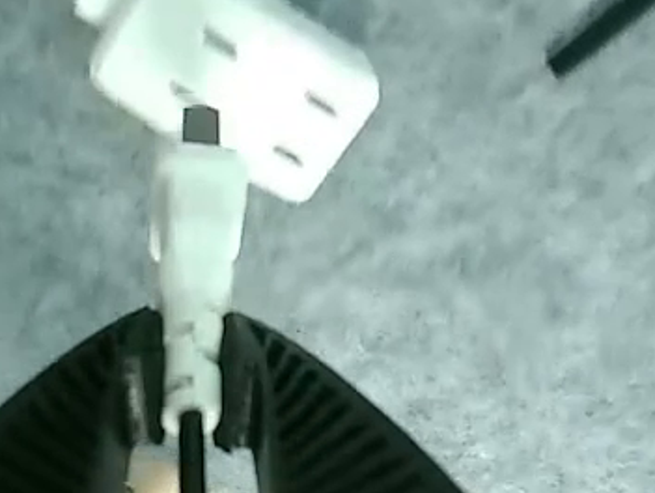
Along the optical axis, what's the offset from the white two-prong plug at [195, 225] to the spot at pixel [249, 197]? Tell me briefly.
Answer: Something like 0.066 meters.
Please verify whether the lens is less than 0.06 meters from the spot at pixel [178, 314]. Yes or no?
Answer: No.
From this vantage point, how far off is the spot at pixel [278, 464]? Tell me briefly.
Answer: About 0.099 meters.
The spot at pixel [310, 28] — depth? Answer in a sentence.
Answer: Its depth is about 0.152 meters.
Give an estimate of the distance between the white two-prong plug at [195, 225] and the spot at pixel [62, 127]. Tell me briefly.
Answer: Roughly 0.069 meters.
